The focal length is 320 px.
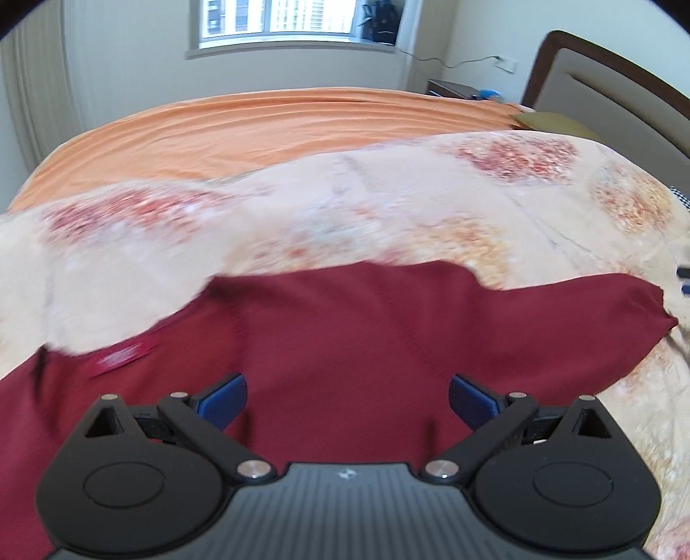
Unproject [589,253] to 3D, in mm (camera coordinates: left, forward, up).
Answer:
(-320, 334, 61)

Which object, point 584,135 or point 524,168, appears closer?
point 524,168

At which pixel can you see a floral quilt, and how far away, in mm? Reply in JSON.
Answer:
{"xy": [388, 215], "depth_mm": 327}

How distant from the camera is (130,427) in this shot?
0.07 meters

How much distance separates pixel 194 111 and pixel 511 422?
1074 mm

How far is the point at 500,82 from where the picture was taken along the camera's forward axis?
1556mm

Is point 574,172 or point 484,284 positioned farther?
point 574,172

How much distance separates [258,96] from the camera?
0.87 metres

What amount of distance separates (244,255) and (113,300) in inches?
4.57

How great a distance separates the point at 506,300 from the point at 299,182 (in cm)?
25.8

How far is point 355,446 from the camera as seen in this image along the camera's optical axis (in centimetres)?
16.9

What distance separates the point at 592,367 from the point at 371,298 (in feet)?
0.71

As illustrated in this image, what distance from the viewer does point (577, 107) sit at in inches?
40.30

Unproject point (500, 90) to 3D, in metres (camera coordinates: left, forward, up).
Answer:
(-0.982, 1.577, 1.354)

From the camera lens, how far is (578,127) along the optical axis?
0.92 meters

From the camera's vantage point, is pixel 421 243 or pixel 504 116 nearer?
pixel 421 243

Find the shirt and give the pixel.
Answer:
(647, 314)

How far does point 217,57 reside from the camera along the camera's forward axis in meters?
1.54

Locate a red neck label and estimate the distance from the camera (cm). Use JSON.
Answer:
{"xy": [123, 355], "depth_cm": 17.8}

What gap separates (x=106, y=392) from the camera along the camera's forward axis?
16.0cm
